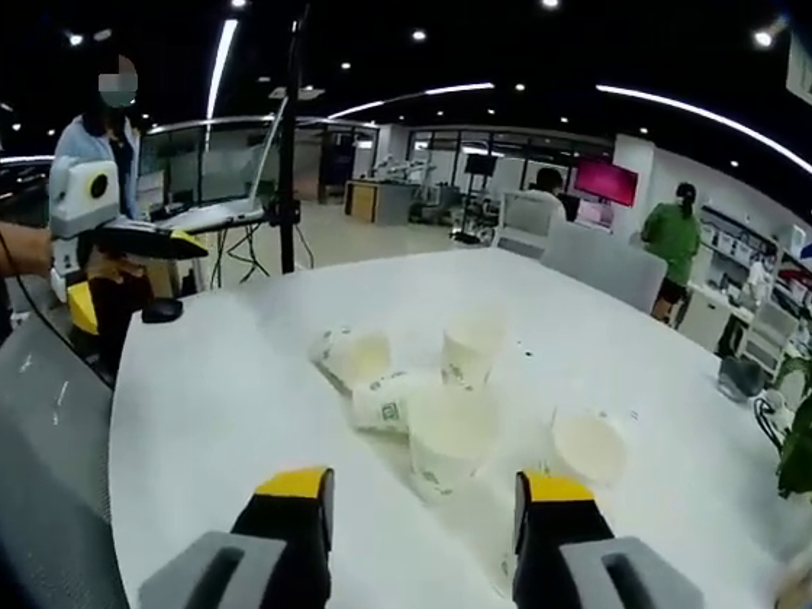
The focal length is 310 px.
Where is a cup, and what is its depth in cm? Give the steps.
Location: (473, 337)
Endpoints: (444, 345), (498, 351)
Apparent size = √((498 − 444)² + (351 − 345)²) = 54 px
Real size ≈ 6.1 cm
Depth = focal length × real size / apparent size = 310 × 6.1 / 54 = 35.0 cm
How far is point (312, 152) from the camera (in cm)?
530.6
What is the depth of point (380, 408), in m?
0.28
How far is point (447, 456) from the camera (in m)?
0.20
